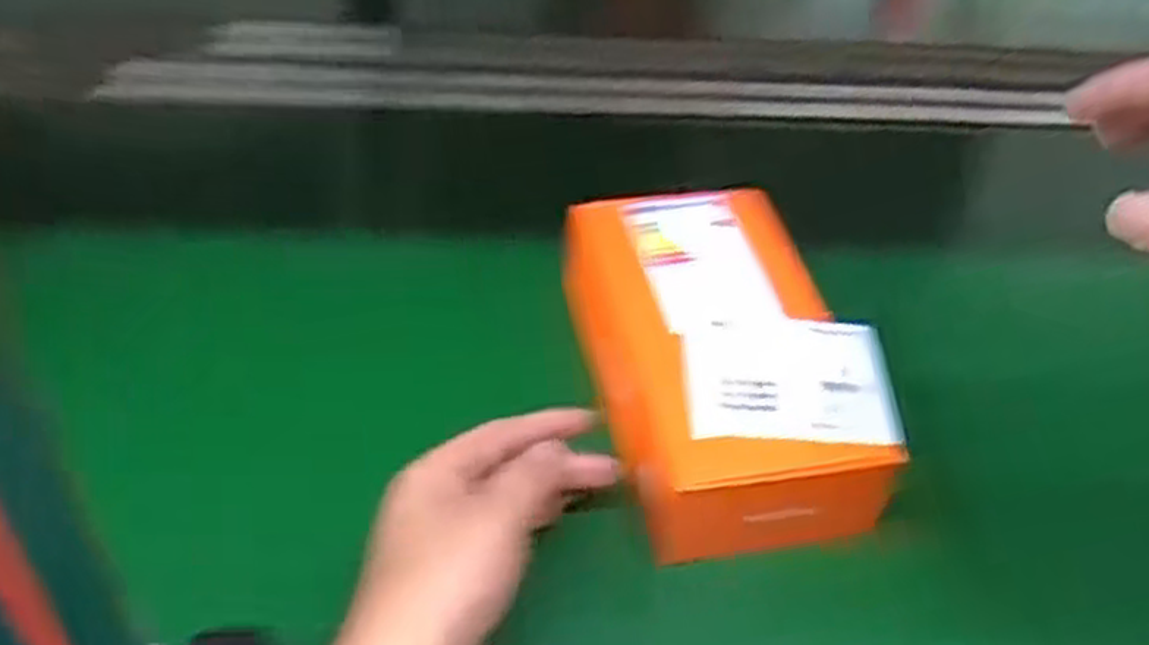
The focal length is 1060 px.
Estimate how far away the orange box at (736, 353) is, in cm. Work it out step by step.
Endpoints: (679, 193), (798, 545)
Actual span ~ 17.9 cm
Span in the image = sqrt((798 - 679)**2 + (545 - 193)**2) = 372 px
Distance from the camera = focal length * actual span / span in the image = 1060 * 17.9 / 372 = 51.0 cm
